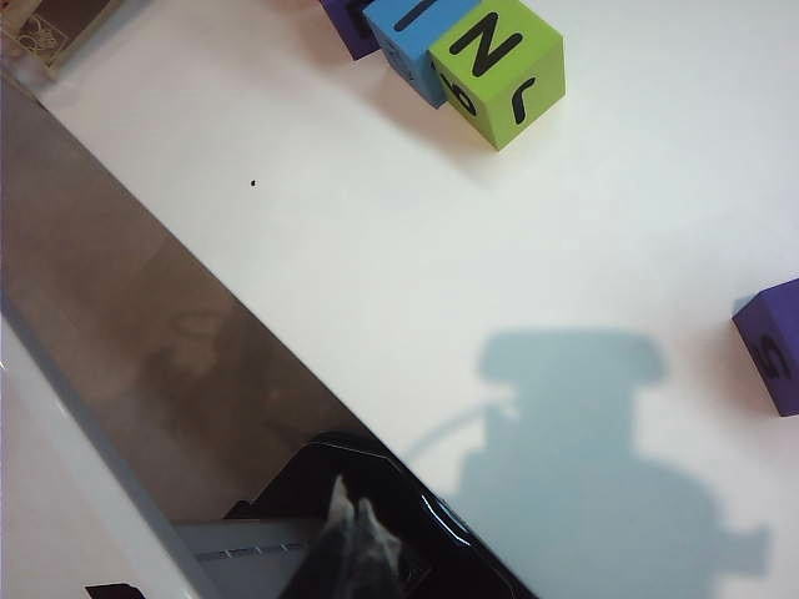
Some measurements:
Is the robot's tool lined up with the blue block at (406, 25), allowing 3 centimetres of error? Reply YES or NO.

NO

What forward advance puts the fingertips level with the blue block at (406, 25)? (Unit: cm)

28.3 centimetres

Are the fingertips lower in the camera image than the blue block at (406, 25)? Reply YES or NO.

YES

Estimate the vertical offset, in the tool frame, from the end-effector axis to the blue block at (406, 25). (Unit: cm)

4.6 centimetres up

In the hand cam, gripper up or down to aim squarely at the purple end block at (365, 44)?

Up

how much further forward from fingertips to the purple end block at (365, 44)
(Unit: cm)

33.7 centimetres

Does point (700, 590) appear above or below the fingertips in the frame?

Below

